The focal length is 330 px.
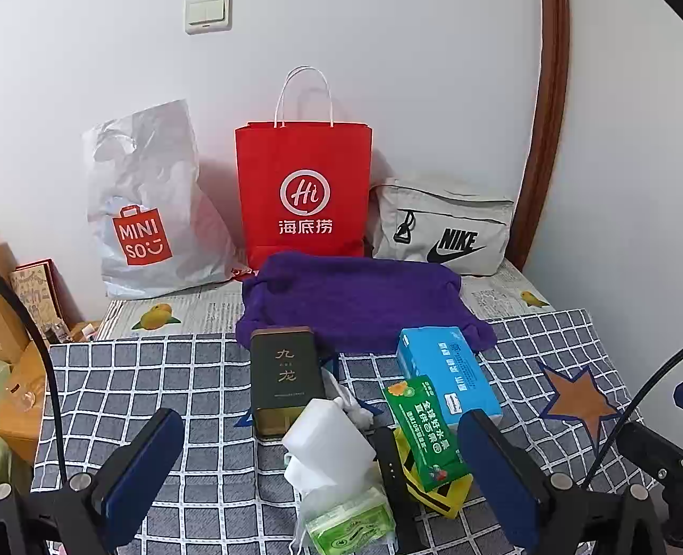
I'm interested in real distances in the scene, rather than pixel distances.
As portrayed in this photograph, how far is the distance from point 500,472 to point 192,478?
32.2 cm

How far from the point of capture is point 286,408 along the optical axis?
0.998 feet

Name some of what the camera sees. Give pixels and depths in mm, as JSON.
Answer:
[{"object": "Miniso plastic bag", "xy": [146, 204], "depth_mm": 415}, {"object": "dark tin", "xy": [287, 380], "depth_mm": 331}, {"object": "checked tablecloth", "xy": [167, 375], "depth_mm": 379}, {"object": "green snack pack", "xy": [425, 438], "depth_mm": 293}, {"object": "blue tissue pack", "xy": [449, 375], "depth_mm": 358}, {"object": "red paper bag", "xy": [306, 188], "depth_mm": 550}]

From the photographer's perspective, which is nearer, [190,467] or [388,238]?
[190,467]

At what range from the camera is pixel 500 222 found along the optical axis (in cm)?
66.1

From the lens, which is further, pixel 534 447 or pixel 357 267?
pixel 357 267

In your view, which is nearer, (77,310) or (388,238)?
(388,238)

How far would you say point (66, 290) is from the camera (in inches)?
25.76

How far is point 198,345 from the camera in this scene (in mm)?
419

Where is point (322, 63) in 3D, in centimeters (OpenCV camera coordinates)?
(-3.1, -43.7, 55.9)

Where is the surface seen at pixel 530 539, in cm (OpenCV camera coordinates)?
(4.8, 6.1, 5.0)

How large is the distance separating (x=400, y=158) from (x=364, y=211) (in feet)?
0.699

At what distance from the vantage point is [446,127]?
0.684m

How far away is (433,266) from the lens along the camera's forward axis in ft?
2.056

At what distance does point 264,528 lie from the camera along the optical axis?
23.2 centimetres

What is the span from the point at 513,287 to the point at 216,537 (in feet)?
2.339

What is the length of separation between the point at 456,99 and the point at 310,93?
0.333m

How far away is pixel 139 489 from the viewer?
6.3 centimetres
